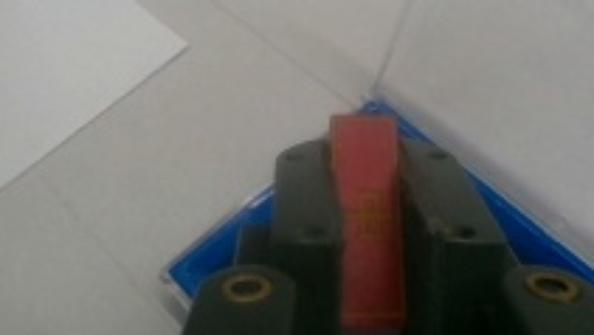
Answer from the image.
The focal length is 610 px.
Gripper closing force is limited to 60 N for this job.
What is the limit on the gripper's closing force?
60 N
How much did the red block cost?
The photo can't tell us what the red block cost.
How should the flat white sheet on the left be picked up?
Slide it gently to the edge of the surface and pinch it lightly there so it doesn't crease.
What depth does the camera see point x=539, y=4 at?
Approximately 22.6 cm
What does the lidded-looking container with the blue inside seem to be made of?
Its shiny, see-through edges suggest it is made of clear plastic.
